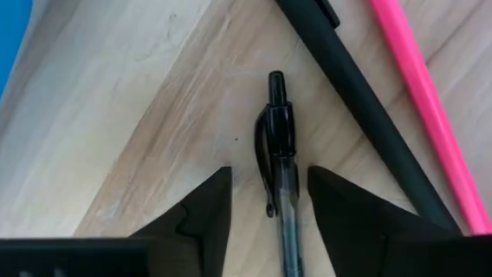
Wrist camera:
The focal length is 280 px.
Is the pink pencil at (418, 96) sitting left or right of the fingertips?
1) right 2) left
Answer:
1)
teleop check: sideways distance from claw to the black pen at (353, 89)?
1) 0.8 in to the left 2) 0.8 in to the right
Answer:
2)
